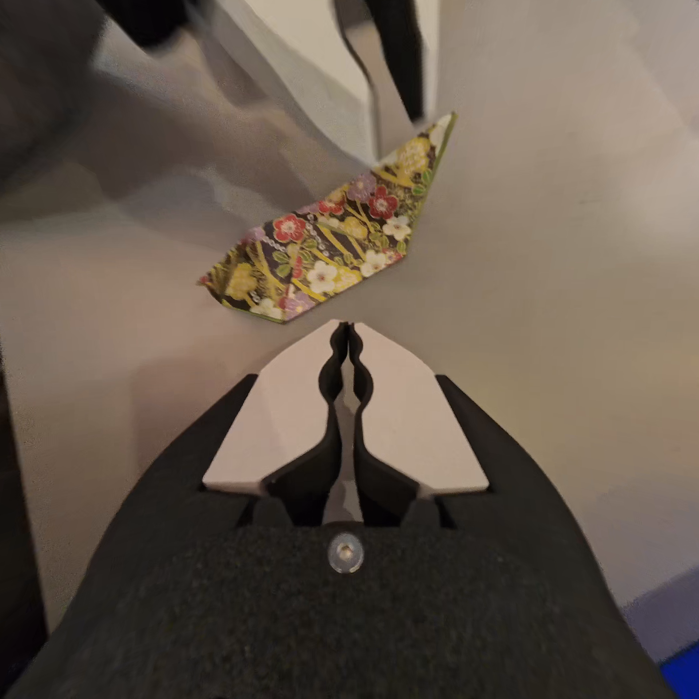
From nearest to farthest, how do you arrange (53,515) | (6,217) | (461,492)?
(461,492), (53,515), (6,217)

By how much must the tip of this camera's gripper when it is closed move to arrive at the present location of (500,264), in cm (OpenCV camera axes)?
(10.2, -4.6, 5.4)

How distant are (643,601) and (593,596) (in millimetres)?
191

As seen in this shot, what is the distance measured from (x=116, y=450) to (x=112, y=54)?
0.278 meters

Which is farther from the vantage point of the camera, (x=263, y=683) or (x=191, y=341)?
(x=191, y=341)

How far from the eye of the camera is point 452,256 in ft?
0.643

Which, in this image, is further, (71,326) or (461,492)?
(71,326)

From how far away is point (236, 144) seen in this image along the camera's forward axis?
204 mm

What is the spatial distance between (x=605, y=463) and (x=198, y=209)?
29.8 centimetres

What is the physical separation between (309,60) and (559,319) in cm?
19.5

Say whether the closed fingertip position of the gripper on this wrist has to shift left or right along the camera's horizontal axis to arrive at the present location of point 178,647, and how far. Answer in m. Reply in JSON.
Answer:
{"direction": "left", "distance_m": 0.022}

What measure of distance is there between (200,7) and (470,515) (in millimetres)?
128

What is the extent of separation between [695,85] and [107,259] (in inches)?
18.02

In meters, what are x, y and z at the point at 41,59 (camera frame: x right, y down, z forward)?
(-0.181, -0.171, 0.173)

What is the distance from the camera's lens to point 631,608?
159 mm

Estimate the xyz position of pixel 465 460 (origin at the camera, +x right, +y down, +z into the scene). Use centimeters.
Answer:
(2.7, 2.6, 6.9)

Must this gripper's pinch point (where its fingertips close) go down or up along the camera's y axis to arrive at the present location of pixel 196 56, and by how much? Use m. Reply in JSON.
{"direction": "up", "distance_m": 0.205}

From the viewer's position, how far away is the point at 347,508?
0.162 meters

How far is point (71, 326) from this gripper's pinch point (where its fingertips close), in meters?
0.166

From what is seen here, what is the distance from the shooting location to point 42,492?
0.510ft

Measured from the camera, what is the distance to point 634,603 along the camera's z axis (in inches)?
6.29

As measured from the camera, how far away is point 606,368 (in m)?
0.186

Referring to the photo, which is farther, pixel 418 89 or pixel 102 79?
pixel 102 79

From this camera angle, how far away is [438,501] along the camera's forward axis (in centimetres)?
6.2

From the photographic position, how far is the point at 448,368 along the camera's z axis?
18.1 cm

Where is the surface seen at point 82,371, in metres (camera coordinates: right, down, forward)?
(-0.154, 0.012, 0.169)

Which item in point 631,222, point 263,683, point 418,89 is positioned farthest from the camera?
point 631,222
